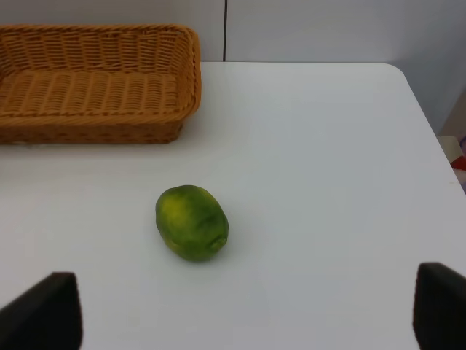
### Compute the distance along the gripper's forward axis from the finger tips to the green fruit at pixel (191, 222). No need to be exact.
about 0.25 meters

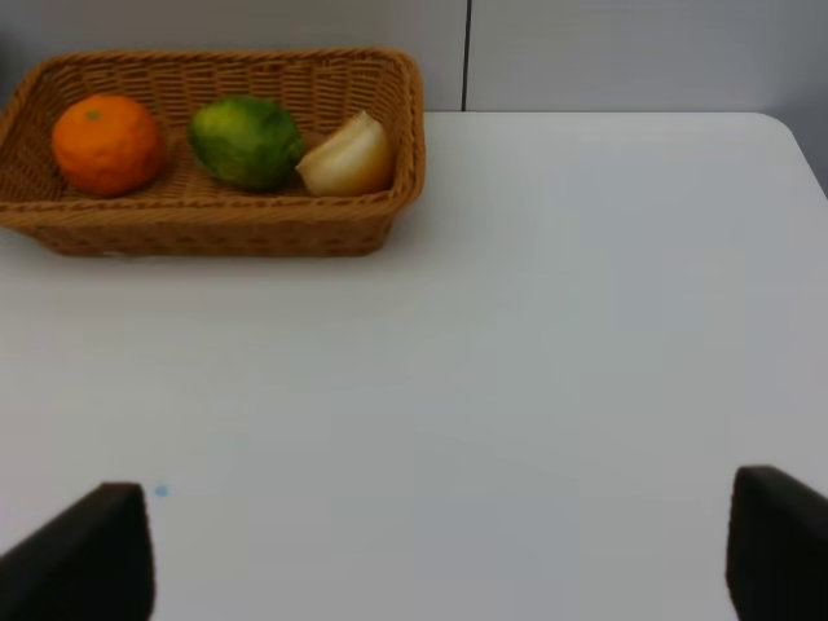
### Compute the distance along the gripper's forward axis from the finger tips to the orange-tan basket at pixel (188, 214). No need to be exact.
about 0.37 meters

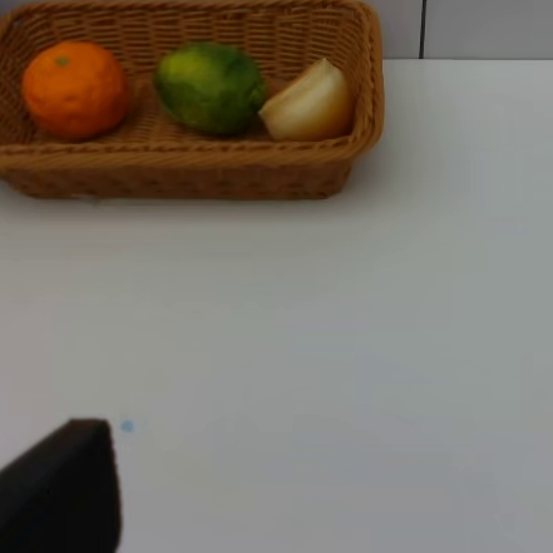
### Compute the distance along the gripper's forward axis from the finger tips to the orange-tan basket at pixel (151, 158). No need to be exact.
about 0.37 meters

